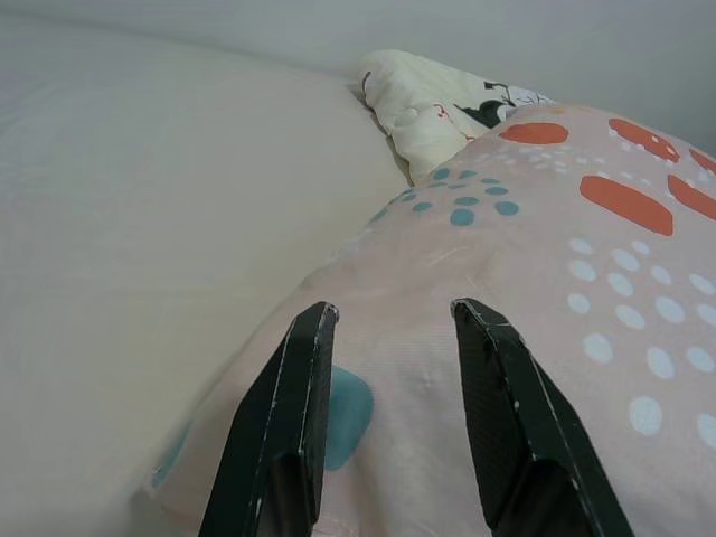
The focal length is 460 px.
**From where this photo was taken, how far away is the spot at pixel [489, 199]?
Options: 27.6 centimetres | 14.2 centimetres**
27.6 centimetres

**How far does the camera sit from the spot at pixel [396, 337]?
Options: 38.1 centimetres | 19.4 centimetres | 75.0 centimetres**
19.4 centimetres

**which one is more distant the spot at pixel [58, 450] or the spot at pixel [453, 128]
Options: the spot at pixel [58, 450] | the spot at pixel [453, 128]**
the spot at pixel [453, 128]

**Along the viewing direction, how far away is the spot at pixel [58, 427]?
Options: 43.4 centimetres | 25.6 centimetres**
25.6 centimetres

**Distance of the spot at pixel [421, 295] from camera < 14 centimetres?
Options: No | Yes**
No

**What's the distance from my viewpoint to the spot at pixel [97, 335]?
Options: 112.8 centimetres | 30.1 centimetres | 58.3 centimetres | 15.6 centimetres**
30.1 centimetres

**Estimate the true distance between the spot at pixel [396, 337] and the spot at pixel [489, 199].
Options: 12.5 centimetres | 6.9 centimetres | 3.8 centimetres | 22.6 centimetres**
12.5 centimetres

